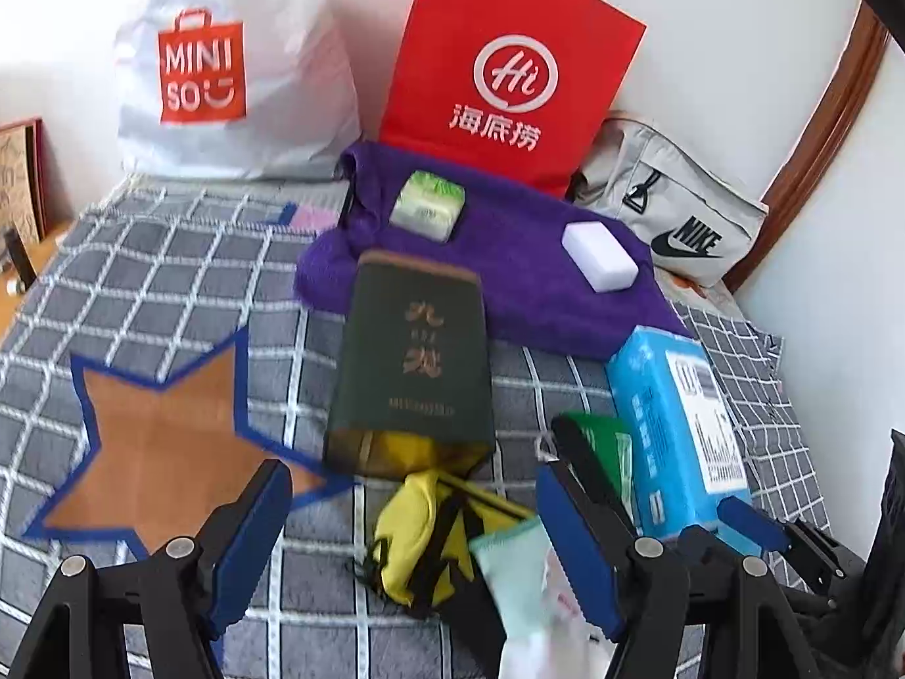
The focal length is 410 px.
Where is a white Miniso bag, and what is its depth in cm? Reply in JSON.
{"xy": [231, 56], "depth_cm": 21.7}
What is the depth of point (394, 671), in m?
0.157
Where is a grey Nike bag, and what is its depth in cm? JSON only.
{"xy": [671, 213], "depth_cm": 41.5}
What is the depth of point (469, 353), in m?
0.210
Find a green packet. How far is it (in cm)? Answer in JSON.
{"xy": [426, 204], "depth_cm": 34.6}
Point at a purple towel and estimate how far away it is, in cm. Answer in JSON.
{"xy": [487, 259], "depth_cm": 35.9}
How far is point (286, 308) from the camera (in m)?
0.268
